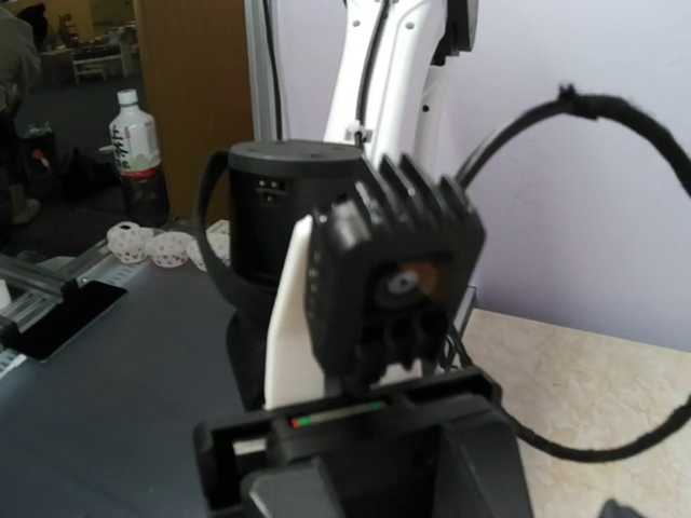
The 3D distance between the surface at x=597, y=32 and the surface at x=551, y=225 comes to 23.6 cm.
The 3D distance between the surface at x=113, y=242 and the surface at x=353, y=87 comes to 61.7 cm.
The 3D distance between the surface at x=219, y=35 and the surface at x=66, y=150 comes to 246.8 cm.
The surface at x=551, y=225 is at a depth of 65.6 cm.
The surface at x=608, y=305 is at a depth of 67.1 cm.
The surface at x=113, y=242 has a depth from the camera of 81.3 cm.
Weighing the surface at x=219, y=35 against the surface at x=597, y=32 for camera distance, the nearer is the surface at x=597, y=32.
